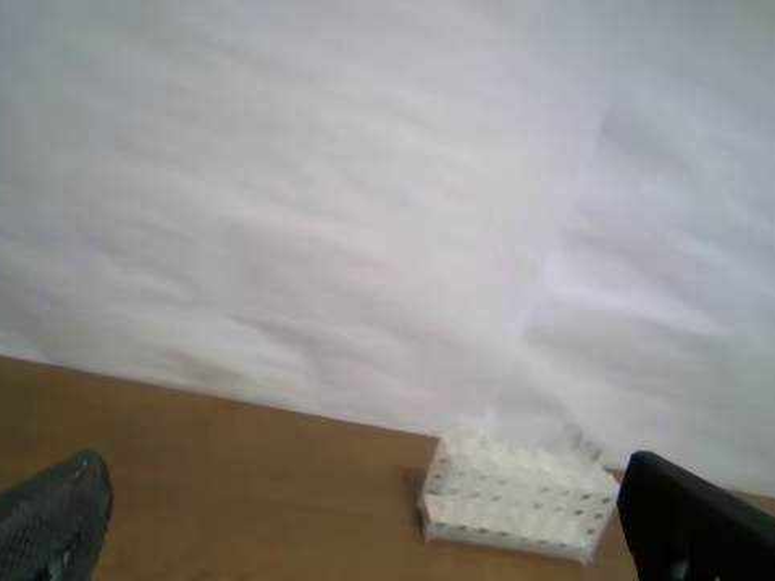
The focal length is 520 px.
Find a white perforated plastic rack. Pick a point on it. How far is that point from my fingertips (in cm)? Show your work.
Where the fingertips would meet: at (364, 484), depth ≈ 9.7 cm
White perforated plastic rack: at (514, 497), depth ≈ 50.5 cm
Ahead = object depth - fingertip depth = 50.5 - 9.7 = 40.8 cm
Right of the fingertips ≈ 14.6 cm
Down from the fingertips ≈ 16.4 cm
Straight-line distance = sqrt(ahead^2 + right^2 + down^2) = sqrt(40.8^2 + 14.6^2 + 16.4^2) = 46.3 cm
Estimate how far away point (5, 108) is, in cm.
52.6
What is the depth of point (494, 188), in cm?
60.1
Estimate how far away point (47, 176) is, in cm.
55.0
